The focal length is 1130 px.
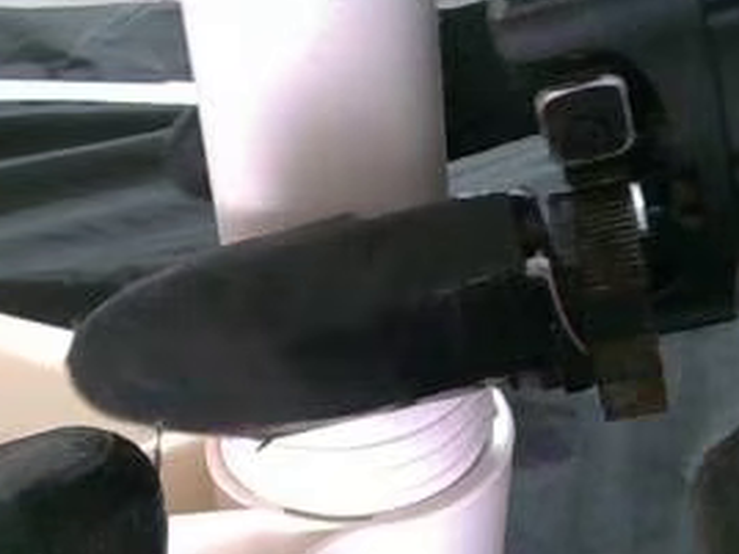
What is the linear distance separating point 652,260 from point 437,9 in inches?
1.67

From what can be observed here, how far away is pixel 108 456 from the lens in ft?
0.297

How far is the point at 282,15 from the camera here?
5.41 inches

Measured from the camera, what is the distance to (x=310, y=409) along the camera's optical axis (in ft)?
0.449

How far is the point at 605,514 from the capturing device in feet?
0.724

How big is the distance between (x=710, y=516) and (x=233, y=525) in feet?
0.298

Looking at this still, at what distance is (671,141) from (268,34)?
5.0cm

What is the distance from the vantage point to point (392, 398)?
0.138m

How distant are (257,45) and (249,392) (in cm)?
4.3

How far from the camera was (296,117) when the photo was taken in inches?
5.61

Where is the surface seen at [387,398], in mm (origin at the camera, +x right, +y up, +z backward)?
(2, -15, -138)

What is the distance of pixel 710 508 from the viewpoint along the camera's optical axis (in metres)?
0.096

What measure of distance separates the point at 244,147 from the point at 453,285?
0.115 feet

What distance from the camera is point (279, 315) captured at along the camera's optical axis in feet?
0.433

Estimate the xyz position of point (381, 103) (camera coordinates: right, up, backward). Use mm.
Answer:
(2, 21, -143)

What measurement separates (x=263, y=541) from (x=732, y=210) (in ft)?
0.277

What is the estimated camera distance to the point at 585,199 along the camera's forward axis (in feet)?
0.439

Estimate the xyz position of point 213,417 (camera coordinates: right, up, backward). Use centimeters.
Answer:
(-2.0, -1.8, -13.8)
